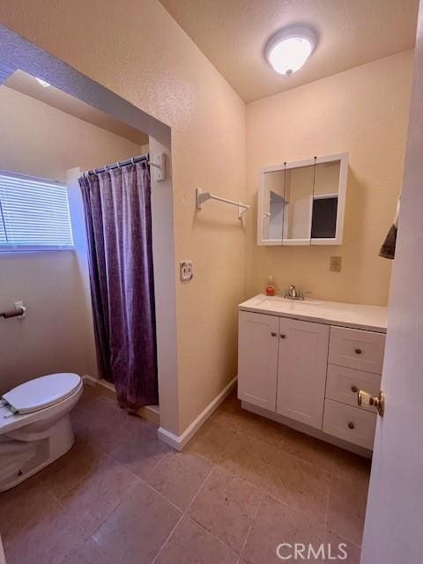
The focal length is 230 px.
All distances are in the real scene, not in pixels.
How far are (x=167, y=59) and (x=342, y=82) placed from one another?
49.0 inches

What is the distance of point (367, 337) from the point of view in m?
1.31

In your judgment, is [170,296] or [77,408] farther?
[77,408]

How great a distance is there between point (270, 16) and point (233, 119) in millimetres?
661

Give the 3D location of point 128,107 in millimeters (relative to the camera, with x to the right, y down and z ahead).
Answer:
(-369, -775, 1016)

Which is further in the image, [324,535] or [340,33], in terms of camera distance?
[340,33]

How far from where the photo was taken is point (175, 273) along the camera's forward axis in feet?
4.41

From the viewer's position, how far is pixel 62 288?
2021 mm

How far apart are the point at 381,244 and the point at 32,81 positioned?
2.65m

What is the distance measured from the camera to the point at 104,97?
0.94m

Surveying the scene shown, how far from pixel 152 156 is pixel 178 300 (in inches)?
33.2

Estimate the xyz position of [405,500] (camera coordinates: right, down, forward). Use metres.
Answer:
(0.37, 0.41, 0.43)

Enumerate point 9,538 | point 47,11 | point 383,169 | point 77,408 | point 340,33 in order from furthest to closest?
point 77,408 > point 383,169 > point 340,33 > point 9,538 > point 47,11

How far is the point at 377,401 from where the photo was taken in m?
0.67

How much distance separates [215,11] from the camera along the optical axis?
1.16m

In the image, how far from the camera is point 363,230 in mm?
1652

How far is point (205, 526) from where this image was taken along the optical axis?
1.11 metres

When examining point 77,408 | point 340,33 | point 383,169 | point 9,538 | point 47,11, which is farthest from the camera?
point 77,408

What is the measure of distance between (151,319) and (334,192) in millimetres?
1611

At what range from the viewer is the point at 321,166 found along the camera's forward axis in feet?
5.49

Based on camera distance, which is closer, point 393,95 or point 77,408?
point 393,95

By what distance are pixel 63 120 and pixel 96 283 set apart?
140cm

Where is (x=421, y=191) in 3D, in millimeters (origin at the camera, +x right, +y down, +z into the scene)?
(421, -181, 459)
